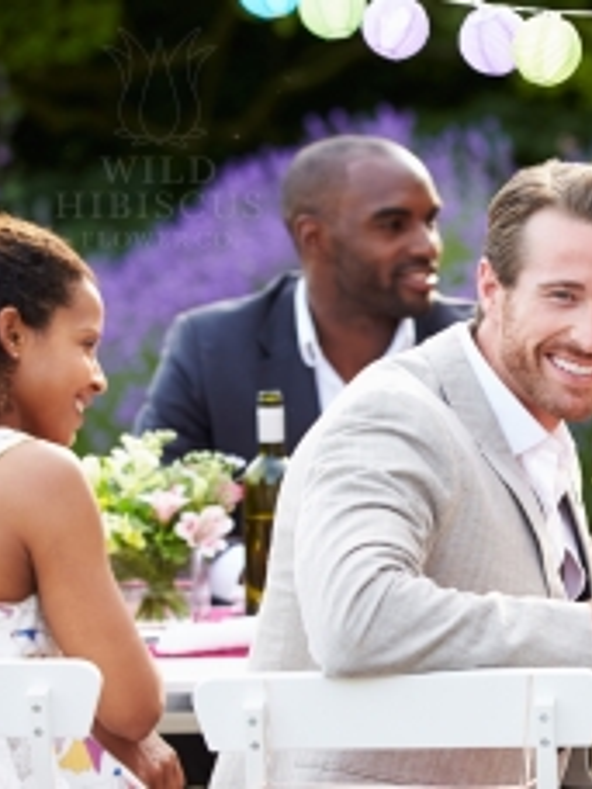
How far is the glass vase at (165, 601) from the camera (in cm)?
666.5
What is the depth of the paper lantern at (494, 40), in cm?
697.7
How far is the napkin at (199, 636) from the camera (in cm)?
637.8
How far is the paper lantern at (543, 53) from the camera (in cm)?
687.3
